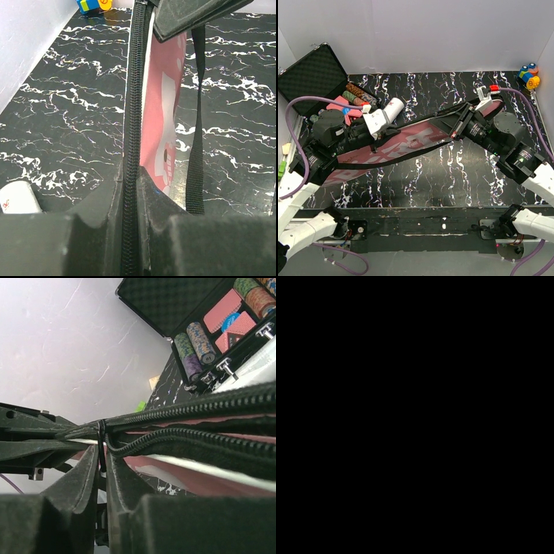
### Judging by depth only, is the surface at (5, 318) nearer to the viewer than the surface at (3, 428)?
No.

### Please report the distance between the lens and the surface at (181, 381). A rough figure will do.
724 millimeters.

### What is the distance between the camera and the surface at (202, 317)? A rough figure will do.
710 millimeters.

### Please report the distance between the lens and the surface at (193, 358). A rough figure will do.
656 millimeters.

### Tell me the distance from the viewpoint to the surface at (119, 404). A rough figure will do.
851 millimeters.

